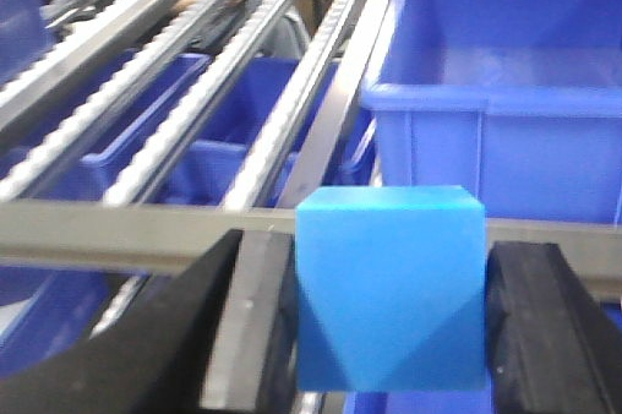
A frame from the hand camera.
For a 6 centimeters opening, is the blue block narrow enough?
A: No
B: Yes
B: Yes
distance camera the blue block
A: 10.9 centimeters
B: 16.7 centimeters
C: 25.7 centimeters
D: 7.1 centimeters
A: 10.9 centimeters
